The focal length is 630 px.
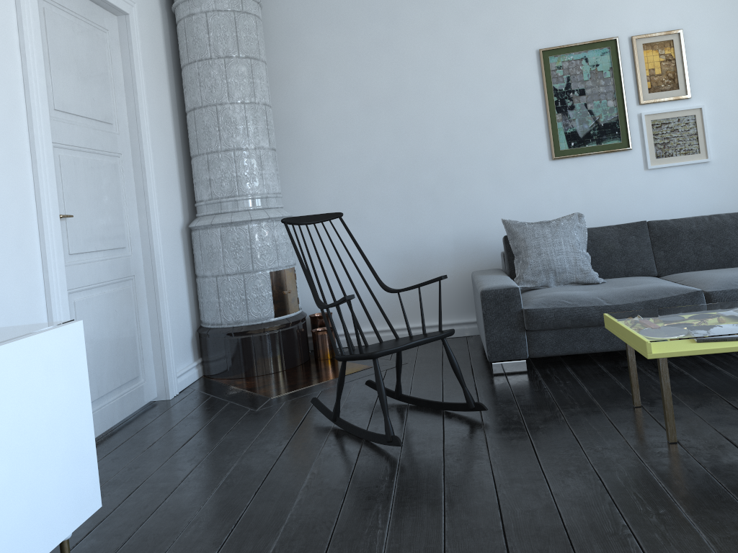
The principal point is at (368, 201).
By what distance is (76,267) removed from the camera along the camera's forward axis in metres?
3.15

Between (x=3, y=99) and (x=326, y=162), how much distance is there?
8.09ft

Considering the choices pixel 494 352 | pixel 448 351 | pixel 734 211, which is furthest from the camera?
pixel 734 211

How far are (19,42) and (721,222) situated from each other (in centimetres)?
414

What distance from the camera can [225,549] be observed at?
194 centimetres

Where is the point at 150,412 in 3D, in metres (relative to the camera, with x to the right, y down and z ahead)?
(-1.23, 1.19, 3.57)

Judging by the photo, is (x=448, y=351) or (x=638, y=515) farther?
(x=448, y=351)

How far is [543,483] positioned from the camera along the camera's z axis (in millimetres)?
2137

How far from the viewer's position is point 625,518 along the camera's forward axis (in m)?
1.85

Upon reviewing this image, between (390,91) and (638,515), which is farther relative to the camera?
(390,91)

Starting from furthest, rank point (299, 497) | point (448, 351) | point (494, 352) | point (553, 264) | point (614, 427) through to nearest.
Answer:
1. point (553, 264)
2. point (494, 352)
3. point (448, 351)
4. point (614, 427)
5. point (299, 497)

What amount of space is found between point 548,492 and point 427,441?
2.22 ft

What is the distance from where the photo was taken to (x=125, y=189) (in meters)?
3.73

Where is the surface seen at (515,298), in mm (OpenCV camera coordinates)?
(811, 540, 3508)

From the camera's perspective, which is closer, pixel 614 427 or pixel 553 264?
pixel 614 427

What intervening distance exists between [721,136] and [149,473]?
4.19 meters

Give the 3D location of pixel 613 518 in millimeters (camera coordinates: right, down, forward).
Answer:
(716, 931, 1857)

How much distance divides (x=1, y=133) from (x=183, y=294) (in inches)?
73.5

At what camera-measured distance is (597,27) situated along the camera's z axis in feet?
15.1

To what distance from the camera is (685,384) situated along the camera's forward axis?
3002 millimetres

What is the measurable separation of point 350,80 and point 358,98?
0.15 m

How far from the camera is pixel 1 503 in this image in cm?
163

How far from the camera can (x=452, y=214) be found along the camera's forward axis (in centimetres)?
470
